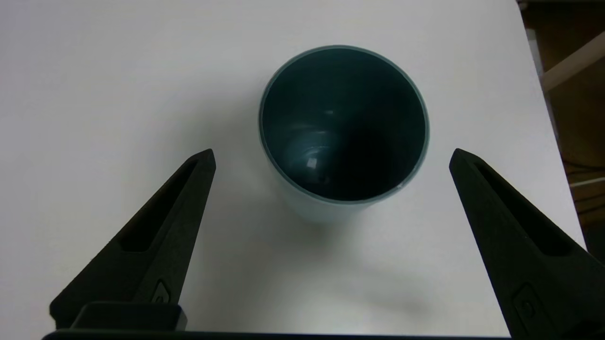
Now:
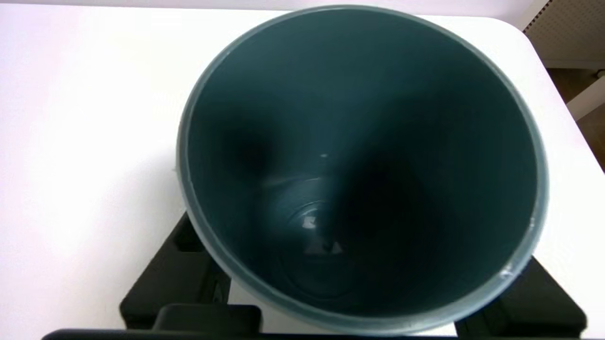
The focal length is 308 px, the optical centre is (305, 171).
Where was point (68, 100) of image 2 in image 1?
[144, 68]
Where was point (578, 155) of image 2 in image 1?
[541, 111]
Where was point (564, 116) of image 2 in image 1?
[538, 77]
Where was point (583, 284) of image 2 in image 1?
hidden
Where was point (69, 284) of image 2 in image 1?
hidden
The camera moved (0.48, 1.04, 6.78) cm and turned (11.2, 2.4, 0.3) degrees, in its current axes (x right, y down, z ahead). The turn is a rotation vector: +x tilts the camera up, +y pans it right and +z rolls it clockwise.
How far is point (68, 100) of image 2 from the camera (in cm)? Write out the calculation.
Match in image 1: (144, 68)
Lens distortion: small
Corrected for the turn = (144, 68) rotated by (-11.2, -2.4, -0.3) degrees = (134, 131)
Shift in x = 134 − 68 = 66 px
Pixels from centre = 134 − 305 = -171 px
Depth = (focal length × move right − pixels from centre × move ahead) ÷ shift = (308 × 0.48 − (-171) × 6.78) ÷ 66 = (147.84 − (-1159.38)) ÷ 66 = 1307.22 ÷ 66 = 19.8 cm
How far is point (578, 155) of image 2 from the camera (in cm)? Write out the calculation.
Match in image 1: (541, 111)
Lens distortion: small
Corrected for the turn = (541, 111) rotated by (-11.2, -2.4, -0.3) degrees = (517, 172)
Shift in x = 517 − 578 = -61 px
Pixels from centre = 517 − 305 = 212 px
Depth = (focal length × move right − pixels from centre × move ahead) ÷ shift = (308 × 0.48 − 212 × 6.78) ÷ (-61) = (147.84 − 1437.36) ÷ (-61) = -1289.52 ÷ (-61) = 21.1 cm
